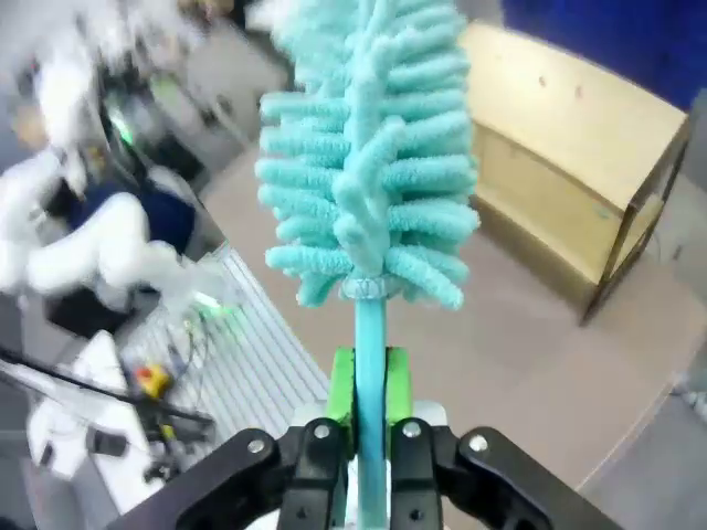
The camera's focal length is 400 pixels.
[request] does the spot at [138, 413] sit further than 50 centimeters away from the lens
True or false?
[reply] true
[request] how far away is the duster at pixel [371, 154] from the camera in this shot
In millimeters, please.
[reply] 103
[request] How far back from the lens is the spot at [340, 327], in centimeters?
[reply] 78.2
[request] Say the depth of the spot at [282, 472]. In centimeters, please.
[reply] 9.3
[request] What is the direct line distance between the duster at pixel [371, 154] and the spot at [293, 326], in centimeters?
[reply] 74.2
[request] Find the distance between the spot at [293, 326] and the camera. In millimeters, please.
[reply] 820
